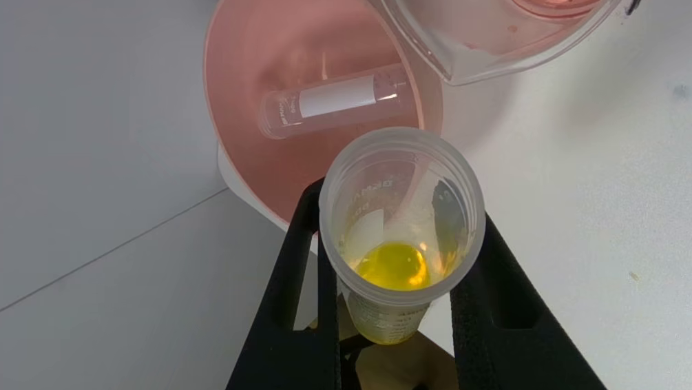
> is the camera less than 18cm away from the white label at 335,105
no
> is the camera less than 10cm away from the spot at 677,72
no
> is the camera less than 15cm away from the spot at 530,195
no
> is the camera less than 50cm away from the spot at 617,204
yes
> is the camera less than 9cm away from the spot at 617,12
no
